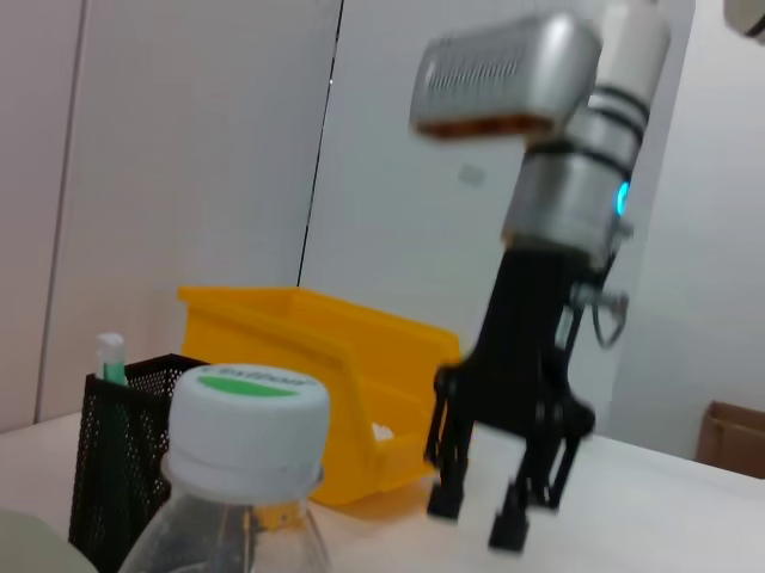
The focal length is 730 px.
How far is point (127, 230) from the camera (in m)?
0.648
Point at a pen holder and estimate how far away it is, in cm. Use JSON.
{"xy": [121, 486], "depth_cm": 36.3}
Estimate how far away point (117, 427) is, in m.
0.362
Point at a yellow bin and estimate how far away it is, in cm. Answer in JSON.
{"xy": [375, 361], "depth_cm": 64.2}
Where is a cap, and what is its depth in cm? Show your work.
Location: (248, 424)
Edge pixels: (170, 427), (324, 441)
Apparent span = √((324 - 170)² + (441 - 427)²) = 155 px
Physical span ≈ 2.9 cm
Depth = focal length · physical span / apparent span = 730 · 2.9 / 155 = 13.7 cm
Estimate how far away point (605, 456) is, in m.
0.754
